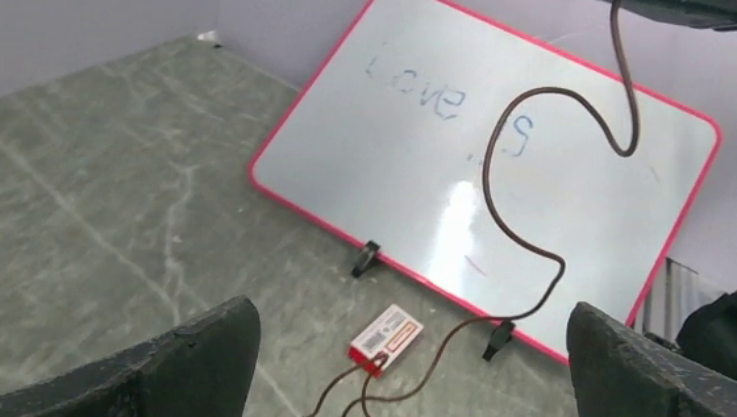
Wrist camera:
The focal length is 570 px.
**Please tell me the depth of pixel (729, 74) as seen from the camera.**
Roughly 24.5 in.

**Distance of pixel (432, 380) from the lens?**
Estimated at 19.5 in.

**Tell me the distance from the viewpoint to pixel (144, 271).**
The camera is 20.0 in from pixel (144, 271).

**whats closer to the camera pixel (733, 280) or pixel (308, 320)**
Pixel (308, 320) is closer.

